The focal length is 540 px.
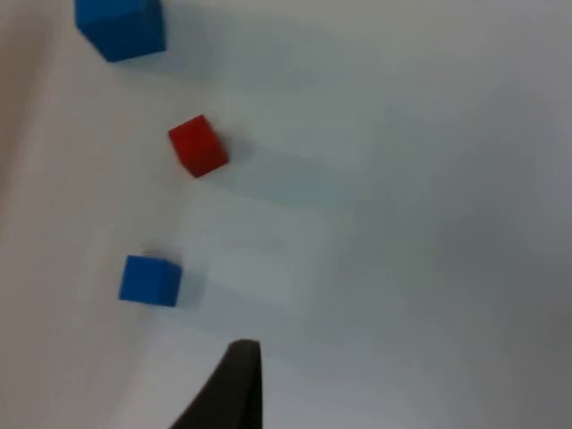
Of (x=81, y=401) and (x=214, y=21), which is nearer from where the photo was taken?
(x=81, y=401)

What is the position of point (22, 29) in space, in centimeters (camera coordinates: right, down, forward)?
(-22.3, -17.1, 46.8)

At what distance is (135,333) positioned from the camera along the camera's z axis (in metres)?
0.377

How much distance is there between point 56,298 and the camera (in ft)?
1.295

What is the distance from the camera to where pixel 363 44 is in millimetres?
412

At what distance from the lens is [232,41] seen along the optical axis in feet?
1.414

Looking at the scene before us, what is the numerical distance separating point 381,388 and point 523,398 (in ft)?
0.270

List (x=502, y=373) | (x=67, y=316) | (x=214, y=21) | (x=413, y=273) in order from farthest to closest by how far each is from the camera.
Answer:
(x=214, y=21), (x=67, y=316), (x=413, y=273), (x=502, y=373)

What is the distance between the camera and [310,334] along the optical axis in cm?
35.6

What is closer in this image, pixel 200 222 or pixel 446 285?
pixel 446 285

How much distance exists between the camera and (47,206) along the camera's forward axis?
1.367 ft

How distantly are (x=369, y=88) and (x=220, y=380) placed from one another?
339 millimetres

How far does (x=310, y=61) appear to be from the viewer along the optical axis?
41.5 cm

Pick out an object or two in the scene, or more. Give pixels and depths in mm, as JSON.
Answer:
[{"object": "large blue block", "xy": [121, 27], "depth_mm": 403}]

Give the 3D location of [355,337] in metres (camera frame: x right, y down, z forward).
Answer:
(0.045, 0.069, 0.351)

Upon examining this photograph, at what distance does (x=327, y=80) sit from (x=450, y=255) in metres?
0.157

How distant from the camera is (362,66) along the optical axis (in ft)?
1.333

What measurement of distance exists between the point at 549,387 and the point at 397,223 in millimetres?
133
